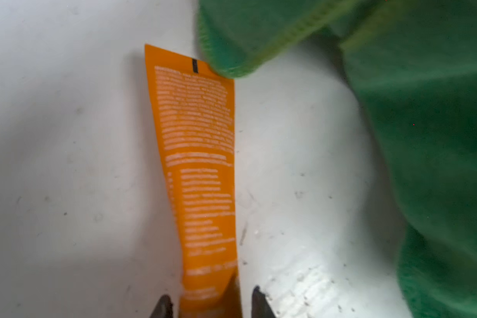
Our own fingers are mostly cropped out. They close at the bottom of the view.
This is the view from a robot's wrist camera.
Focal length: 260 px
the orange toothpaste tube @ [200, 169] ahead of fingertips along the tool axis: 0.029 meters
the orange toothpaste tube @ [200, 169] lateral position vs fingertips: 0.003 meters left
gripper line to the orange toothpaste tube @ [200, 169], vertical (wrist cam): 0.036 meters up
